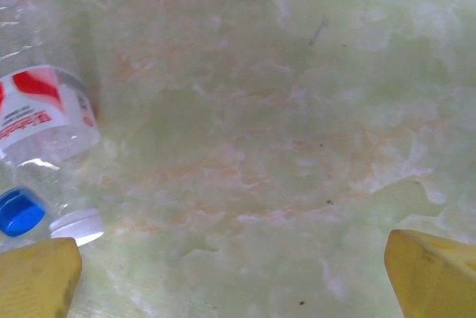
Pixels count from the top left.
Swinging the camera to the right, is the white cap near x=80, y=225 lost from view earlier or later than the middle of the current shot?
earlier
If the arm jogs its gripper a bit to the right in the camera image, does that move it away from or toward the white cap near x=80, y=225?
away from
